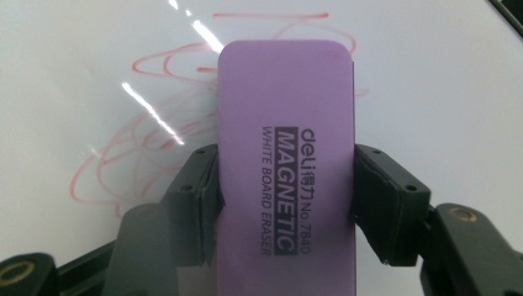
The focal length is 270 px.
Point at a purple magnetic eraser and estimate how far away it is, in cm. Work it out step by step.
Location: (285, 104)
Edge pixels: (220, 168), (352, 168)
Apparent size = 352 − 220 = 132 px
True size ≈ 4.3 cm
Depth = focal length × true size ÷ apparent size = 270 × 4.3 ÷ 132 = 8.8 cm
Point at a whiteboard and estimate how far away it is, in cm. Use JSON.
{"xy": [107, 62], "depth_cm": 12.1}
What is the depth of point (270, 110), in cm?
8.5
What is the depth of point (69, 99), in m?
0.120
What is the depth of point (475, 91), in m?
0.129
